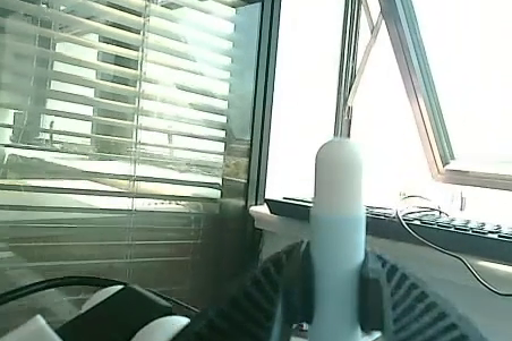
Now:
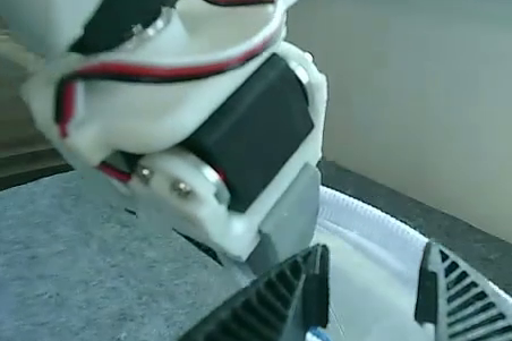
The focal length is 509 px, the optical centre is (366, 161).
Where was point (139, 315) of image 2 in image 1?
out of view
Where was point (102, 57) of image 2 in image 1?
out of view
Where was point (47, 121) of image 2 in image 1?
out of view
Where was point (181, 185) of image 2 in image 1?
out of view
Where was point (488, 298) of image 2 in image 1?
on the gripper
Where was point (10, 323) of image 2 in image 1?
out of view
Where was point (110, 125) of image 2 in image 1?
out of view
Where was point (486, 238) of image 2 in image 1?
out of view
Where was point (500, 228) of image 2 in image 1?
out of view
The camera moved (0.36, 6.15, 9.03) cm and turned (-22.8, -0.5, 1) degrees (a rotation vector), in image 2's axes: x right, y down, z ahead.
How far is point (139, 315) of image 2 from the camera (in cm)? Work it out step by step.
In image 1: out of view, so can't triangulate
Depth ≈ 39.0 cm
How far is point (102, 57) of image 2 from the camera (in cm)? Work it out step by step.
In image 1: out of view, so can't triangulate
Depth ≈ 10.9 cm
